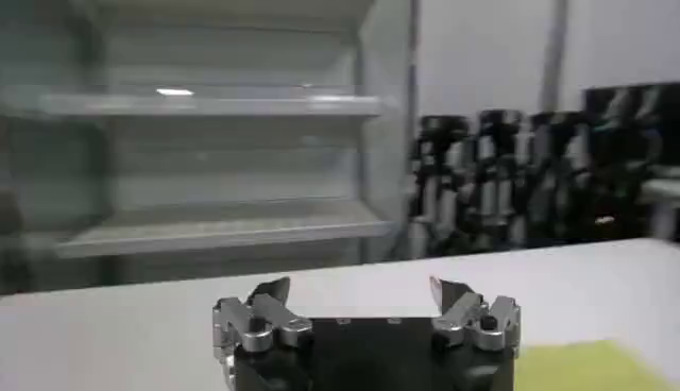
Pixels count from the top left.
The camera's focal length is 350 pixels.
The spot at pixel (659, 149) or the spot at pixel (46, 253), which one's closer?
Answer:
The spot at pixel (46, 253)
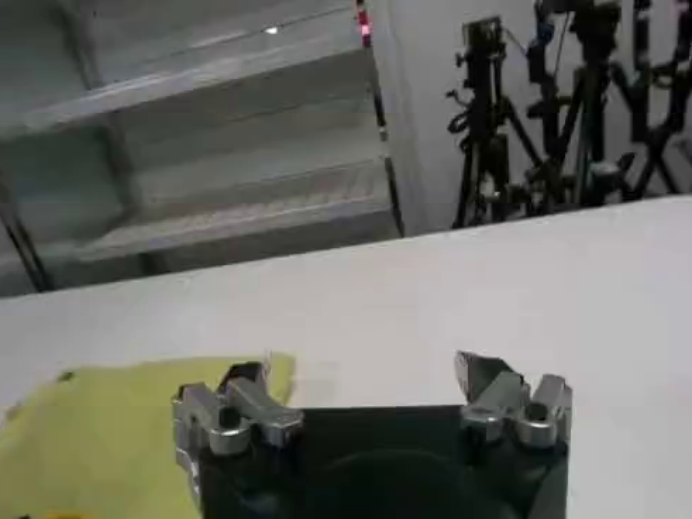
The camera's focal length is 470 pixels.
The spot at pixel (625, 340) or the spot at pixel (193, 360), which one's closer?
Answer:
The spot at pixel (625, 340)
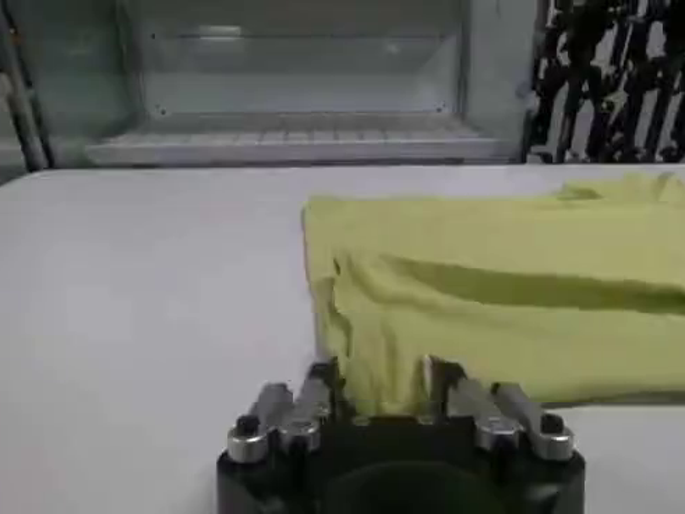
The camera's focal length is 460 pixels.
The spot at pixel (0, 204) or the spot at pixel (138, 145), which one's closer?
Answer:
The spot at pixel (0, 204)
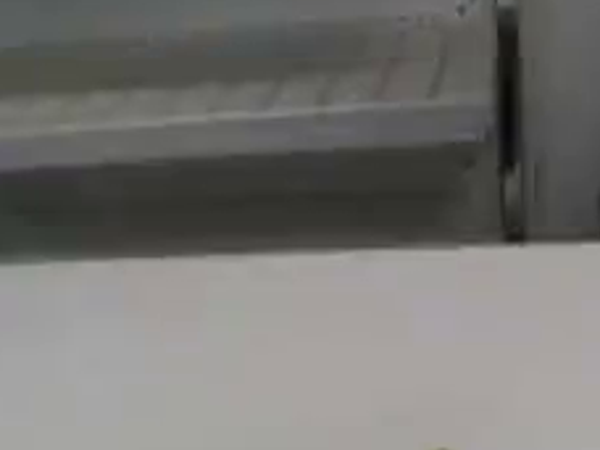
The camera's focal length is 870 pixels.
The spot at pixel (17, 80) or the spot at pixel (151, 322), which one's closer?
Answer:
The spot at pixel (151, 322)
